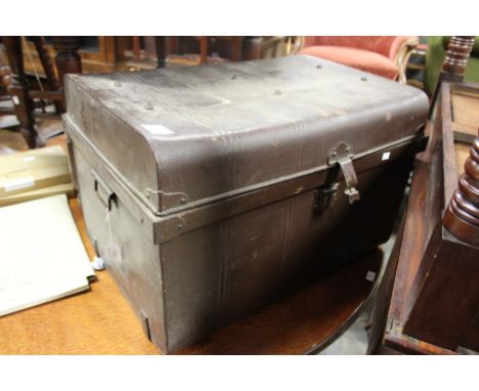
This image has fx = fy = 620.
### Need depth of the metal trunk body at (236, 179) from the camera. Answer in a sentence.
The camera is separated from the metal trunk body at (236, 179) by 124 cm.

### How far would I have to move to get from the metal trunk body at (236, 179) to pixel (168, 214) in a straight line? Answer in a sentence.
distance from the metal trunk body at (236, 179) to pixel (168, 214) is roughly 16 cm

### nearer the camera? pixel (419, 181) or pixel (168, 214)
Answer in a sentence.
Comparing pixel (419, 181) and pixel (168, 214), the smaller distance from the camera belongs to pixel (168, 214).

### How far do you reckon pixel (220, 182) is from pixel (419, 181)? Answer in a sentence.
The 3D distance between pixel (220, 182) and pixel (419, 181) comes to 58 cm.

